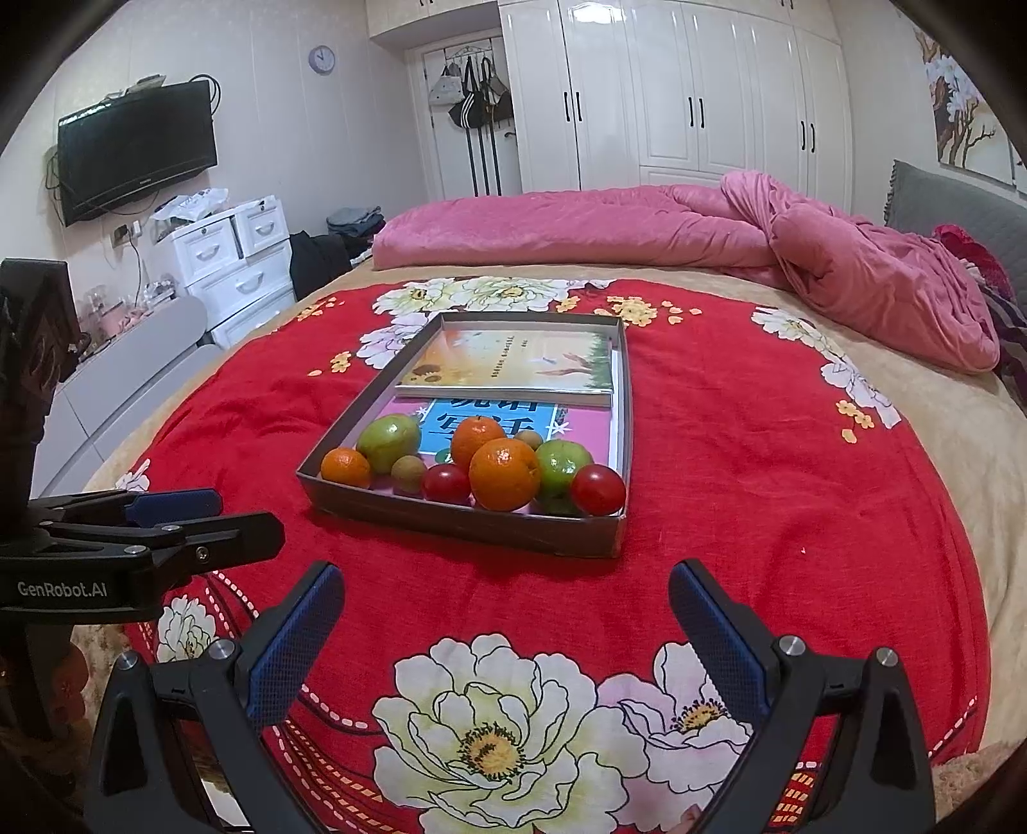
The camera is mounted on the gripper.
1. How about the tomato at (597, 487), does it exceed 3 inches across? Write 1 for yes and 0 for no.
0
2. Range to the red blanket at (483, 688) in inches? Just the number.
6.7
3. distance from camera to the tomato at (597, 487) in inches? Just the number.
8.0
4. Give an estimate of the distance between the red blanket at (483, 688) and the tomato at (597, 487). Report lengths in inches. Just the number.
4.7
